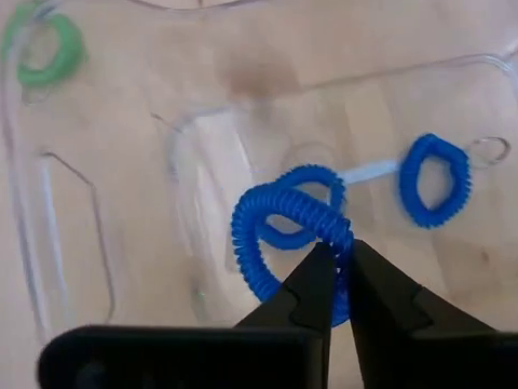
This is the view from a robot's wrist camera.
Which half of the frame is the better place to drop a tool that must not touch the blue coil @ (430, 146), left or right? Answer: left
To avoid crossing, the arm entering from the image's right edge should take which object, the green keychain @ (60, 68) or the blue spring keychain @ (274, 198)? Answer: the blue spring keychain
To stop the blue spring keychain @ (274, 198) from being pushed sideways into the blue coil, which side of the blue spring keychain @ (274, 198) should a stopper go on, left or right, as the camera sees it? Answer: right
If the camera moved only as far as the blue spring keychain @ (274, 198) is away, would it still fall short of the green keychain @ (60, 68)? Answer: yes
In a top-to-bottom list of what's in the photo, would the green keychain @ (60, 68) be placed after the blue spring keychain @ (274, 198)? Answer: no
